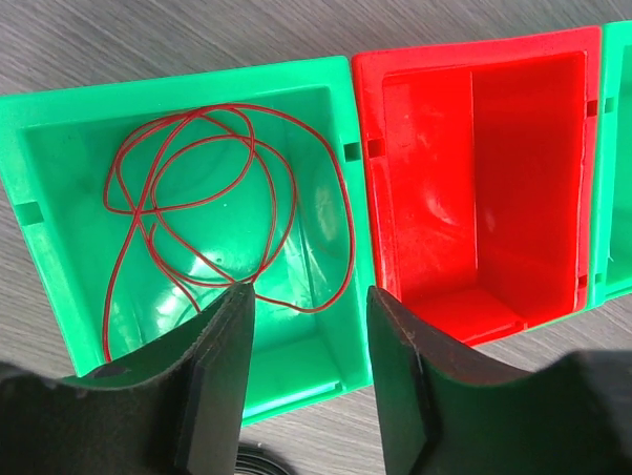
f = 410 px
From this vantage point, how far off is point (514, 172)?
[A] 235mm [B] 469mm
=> [A]
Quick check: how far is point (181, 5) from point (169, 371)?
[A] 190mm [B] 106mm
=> [A]
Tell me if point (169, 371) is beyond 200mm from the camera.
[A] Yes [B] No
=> [B]
